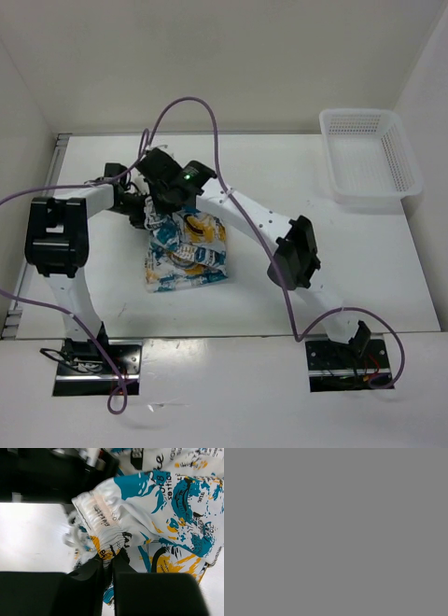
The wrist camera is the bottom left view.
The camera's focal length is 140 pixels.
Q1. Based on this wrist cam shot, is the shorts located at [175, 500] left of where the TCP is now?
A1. nope

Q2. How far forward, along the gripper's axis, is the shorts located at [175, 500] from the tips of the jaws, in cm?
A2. 4.4cm

